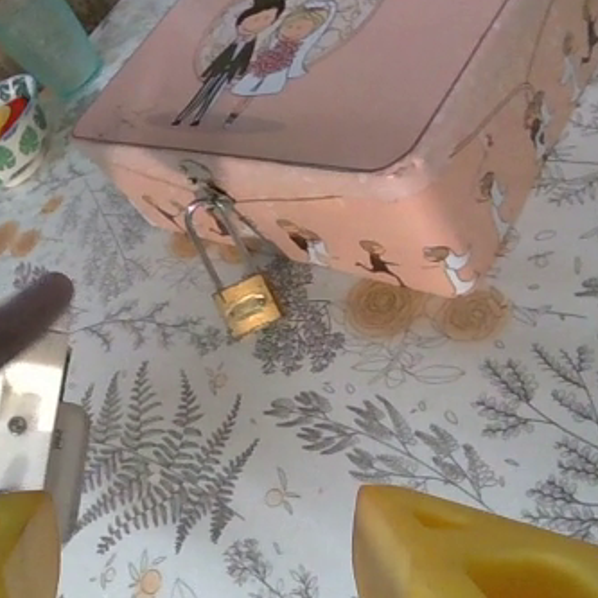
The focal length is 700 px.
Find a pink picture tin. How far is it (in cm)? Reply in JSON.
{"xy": [372, 78], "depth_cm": 29.9}
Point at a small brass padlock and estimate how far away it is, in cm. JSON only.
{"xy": [248, 299], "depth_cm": 35.4}
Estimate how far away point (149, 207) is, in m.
0.441
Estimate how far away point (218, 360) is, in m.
0.368
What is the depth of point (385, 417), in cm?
29.5
